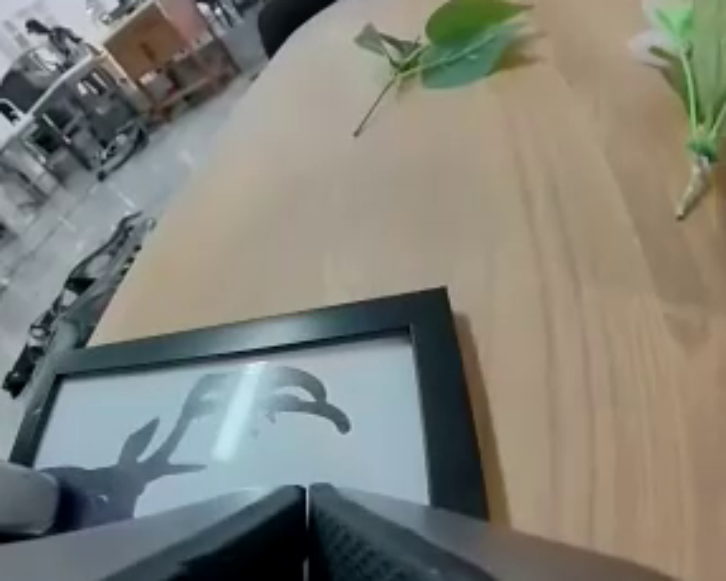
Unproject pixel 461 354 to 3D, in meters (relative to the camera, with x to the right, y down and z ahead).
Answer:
(0.033, 0.021, 0.128)

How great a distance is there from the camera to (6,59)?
2.936 meters

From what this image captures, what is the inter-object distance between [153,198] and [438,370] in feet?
6.436

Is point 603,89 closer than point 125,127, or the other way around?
point 603,89

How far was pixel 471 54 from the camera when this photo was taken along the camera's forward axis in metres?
0.246

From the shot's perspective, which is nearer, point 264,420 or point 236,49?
point 264,420

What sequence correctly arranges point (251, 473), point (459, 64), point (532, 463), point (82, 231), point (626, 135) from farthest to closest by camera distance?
point (82, 231) > point (459, 64) > point (626, 135) > point (251, 473) > point (532, 463)

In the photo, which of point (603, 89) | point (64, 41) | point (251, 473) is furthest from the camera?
point (64, 41)

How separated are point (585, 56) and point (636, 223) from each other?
152 mm

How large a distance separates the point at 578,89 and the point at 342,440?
22.3 centimetres

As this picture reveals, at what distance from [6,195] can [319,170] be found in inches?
176.13

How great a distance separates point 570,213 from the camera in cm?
15.1

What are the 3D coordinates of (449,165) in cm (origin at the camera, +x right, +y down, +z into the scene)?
(4.6, -6.6, 19.8)

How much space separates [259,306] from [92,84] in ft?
12.395

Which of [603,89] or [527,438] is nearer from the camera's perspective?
[527,438]

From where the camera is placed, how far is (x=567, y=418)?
107 millimetres

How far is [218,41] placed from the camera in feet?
7.572

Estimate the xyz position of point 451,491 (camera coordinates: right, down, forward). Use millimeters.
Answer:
(26, 56, 102)

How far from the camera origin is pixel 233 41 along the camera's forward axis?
7.774 ft

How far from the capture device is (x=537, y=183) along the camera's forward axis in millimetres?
168

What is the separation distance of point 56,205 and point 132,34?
5.582 feet

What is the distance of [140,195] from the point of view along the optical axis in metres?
1.827

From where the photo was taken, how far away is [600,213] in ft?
0.476
